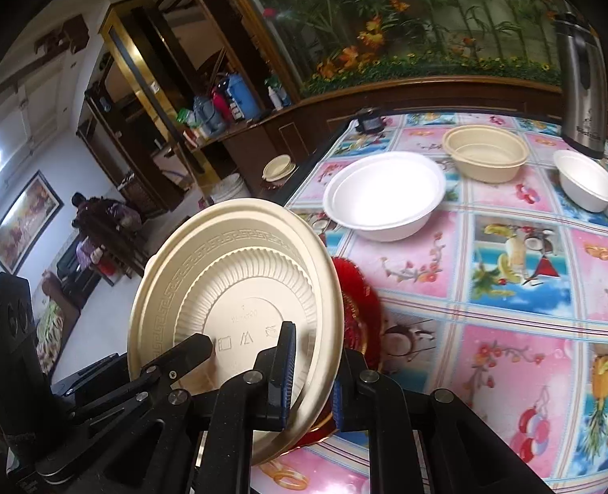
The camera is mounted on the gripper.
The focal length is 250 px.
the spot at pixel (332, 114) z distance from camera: 1.29m
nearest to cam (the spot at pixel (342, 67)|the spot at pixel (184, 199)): the spot at pixel (342, 67)
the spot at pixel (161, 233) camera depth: 2.96m
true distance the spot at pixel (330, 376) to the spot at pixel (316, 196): 0.37m
